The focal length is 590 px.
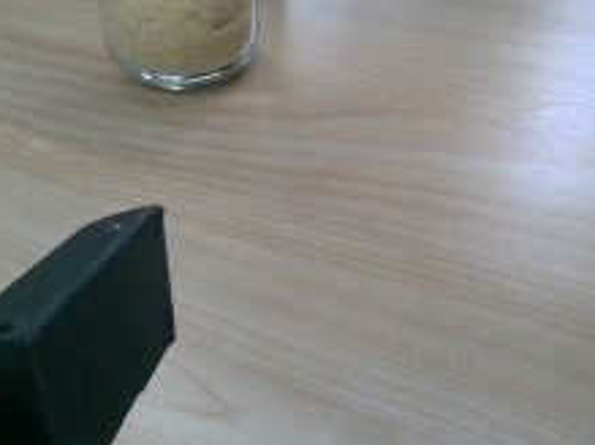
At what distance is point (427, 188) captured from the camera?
190mm

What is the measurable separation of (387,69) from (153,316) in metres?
0.180

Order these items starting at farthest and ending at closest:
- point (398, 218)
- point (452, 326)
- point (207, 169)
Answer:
point (207, 169)
point (398, 218)
point (452, 326)

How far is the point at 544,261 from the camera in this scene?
0.166 meters

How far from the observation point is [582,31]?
0.264 meters

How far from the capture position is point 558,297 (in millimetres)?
157

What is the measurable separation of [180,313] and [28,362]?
0.096m

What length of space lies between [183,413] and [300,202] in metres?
0.075

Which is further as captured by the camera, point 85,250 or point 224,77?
point 224,77

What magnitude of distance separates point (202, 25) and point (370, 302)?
4.79 inches

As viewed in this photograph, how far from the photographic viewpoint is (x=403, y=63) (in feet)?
0.812

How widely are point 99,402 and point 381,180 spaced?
5.22 inches

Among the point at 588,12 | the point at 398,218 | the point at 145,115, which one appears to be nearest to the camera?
the point at 398,218

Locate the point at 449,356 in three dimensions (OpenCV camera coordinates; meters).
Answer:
(0.038, 0.034, 0.146)

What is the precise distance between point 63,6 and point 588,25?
254 mm

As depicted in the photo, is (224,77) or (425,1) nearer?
(224,77)

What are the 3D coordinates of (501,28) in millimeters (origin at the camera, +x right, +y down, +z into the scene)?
(97, -93, 267)

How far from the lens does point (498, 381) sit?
0.461ft

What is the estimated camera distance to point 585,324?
15.0cm

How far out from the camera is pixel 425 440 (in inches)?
5.19

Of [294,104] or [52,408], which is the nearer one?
[52,408]

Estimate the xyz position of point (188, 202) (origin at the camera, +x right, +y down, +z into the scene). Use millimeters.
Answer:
(-33, -7, 192)

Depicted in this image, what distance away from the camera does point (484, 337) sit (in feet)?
0.490
